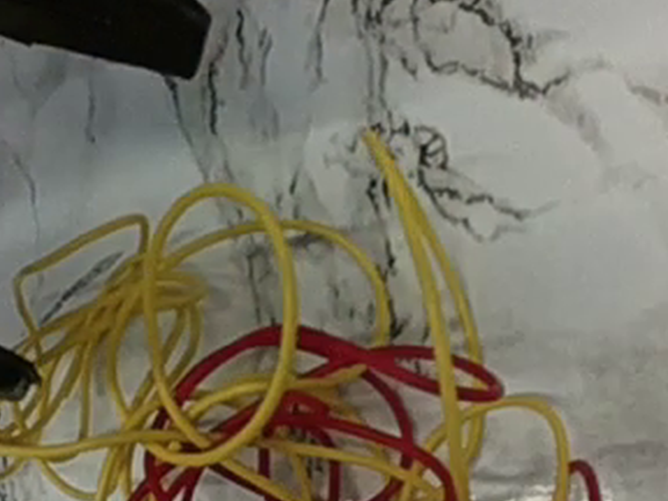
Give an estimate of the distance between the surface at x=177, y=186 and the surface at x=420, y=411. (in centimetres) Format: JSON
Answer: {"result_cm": 7.3}
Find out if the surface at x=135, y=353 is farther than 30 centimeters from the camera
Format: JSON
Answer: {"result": false}
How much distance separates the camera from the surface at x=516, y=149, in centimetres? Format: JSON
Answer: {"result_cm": 14.3}
